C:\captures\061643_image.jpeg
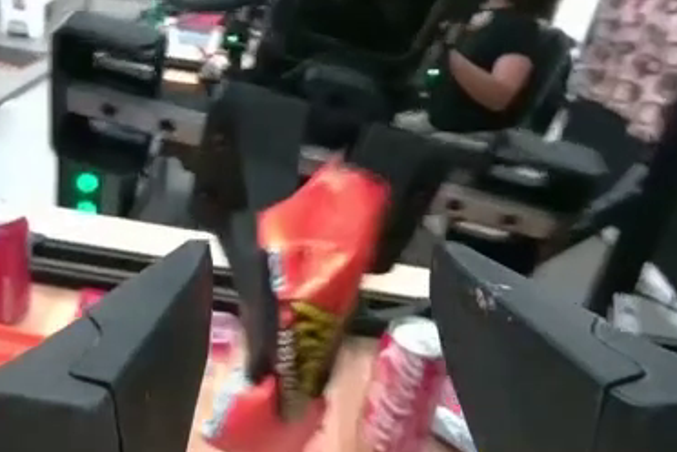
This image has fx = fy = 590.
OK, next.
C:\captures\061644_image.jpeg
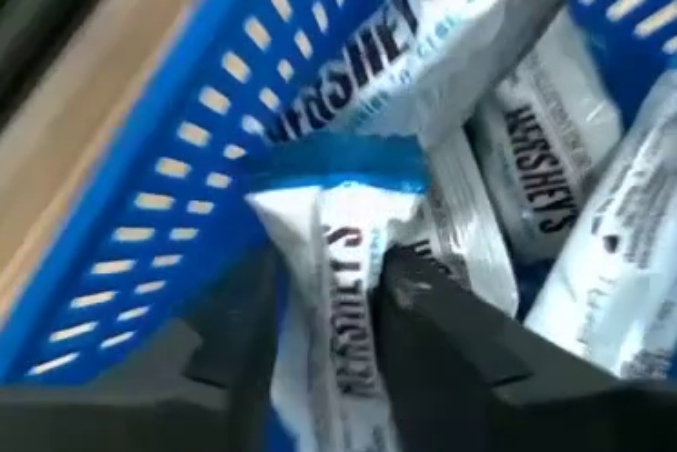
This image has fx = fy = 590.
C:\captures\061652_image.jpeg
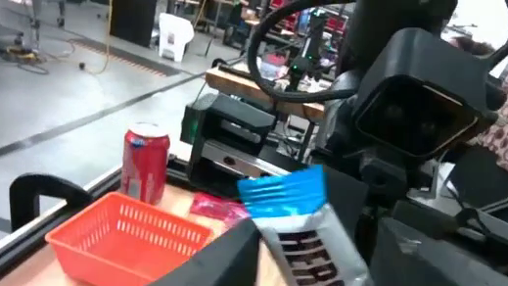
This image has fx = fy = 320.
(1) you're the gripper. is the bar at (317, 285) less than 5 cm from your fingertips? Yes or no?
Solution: Yes.
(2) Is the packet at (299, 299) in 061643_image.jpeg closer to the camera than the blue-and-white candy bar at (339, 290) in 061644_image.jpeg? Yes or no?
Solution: No.
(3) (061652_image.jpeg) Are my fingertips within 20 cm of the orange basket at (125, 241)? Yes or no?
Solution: No.
